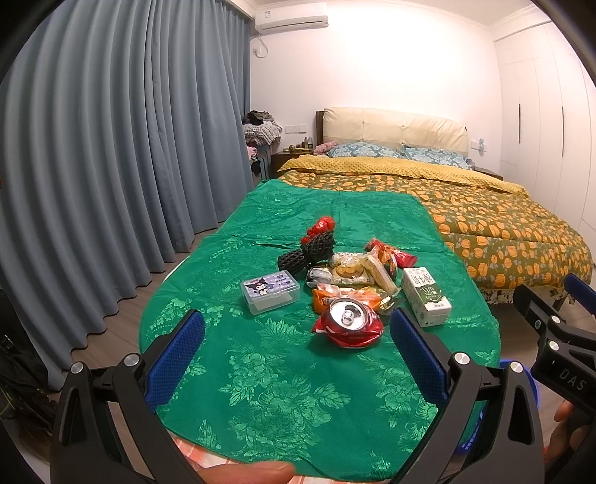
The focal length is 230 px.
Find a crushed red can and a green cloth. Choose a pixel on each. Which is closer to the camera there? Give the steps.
Crushed red can: pixel (348, 323), depth: about 27.2 cm
Green cloth: pixel (265, 388), depth: about 24.4 cm
Comparison: 24.4 < 27.2
Closer: green cloth
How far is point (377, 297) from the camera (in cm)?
32.9
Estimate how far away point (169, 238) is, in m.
1.388
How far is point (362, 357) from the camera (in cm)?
27.6
